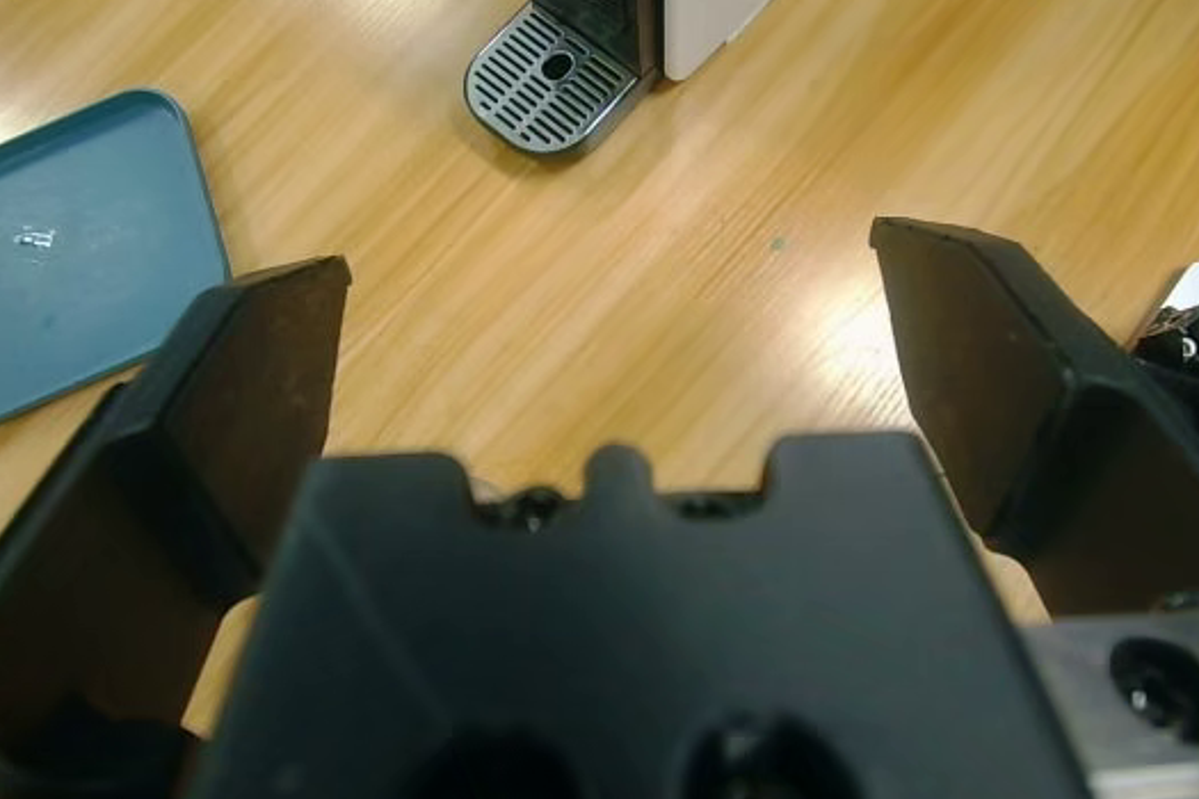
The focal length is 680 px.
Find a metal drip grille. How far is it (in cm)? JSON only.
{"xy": [544, 90], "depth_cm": 38.1}
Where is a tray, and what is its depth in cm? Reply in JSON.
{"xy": [33, 268], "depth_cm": 39.6}
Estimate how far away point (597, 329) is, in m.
0.366
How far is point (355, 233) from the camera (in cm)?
39.1
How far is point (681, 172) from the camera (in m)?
0.387
